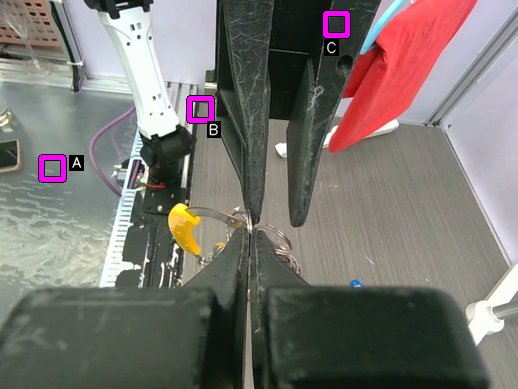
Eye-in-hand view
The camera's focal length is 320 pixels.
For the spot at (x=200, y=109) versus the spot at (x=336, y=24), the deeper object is the spot at (x=200, y=109).
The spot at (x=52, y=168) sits six hundred fifty-six millimetres from the camera.
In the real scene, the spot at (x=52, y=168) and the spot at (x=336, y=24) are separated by six hundred ninety-two millimetres, point to point.
